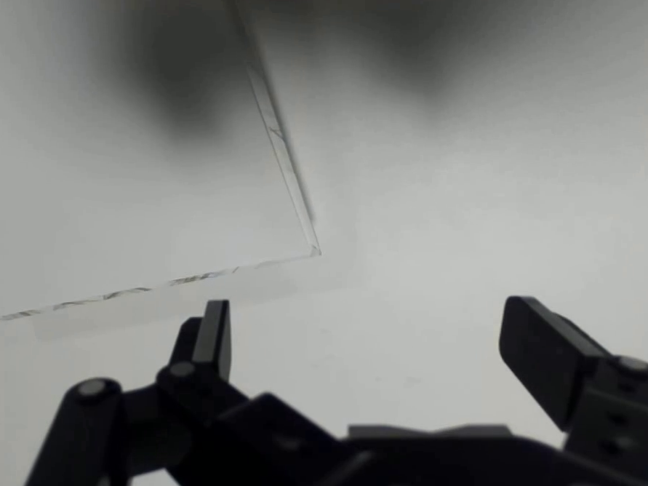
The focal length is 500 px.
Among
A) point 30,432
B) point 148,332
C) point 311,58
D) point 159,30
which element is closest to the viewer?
point 159,30

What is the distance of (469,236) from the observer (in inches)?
11.29

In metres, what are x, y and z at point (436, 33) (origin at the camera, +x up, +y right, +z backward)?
(0.096, 0.050, -0.237)

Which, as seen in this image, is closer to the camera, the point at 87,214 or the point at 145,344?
the point at 87,214

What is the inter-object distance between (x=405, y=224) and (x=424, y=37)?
9.6 cm

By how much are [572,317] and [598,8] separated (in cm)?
16.7

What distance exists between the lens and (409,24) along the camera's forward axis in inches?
9.27

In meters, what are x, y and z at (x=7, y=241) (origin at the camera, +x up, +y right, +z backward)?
(0.001, -0.185, -0.272)

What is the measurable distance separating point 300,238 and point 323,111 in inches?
2.57

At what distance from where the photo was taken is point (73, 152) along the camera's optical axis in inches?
9.41

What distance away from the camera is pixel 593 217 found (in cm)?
27.9

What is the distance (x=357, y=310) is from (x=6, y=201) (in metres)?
0.214

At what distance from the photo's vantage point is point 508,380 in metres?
0.336

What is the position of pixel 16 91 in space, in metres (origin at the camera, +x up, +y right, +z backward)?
(0.073, -0.147, -0.224)

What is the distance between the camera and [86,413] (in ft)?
0.307

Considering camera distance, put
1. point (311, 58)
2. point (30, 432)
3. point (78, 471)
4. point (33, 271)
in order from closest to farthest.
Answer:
point (78, 471)
point (311, 58)
point (33, 271)
point (30, 432)

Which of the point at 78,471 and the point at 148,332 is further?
the point at 148,332

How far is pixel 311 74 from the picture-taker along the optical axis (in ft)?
0.808

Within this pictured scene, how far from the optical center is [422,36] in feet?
0.780

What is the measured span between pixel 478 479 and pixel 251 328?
25.6cm

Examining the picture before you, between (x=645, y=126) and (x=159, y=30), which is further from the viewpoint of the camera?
(x=645, y=126)

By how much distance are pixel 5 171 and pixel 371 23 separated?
0.659ft

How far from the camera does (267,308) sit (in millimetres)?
317
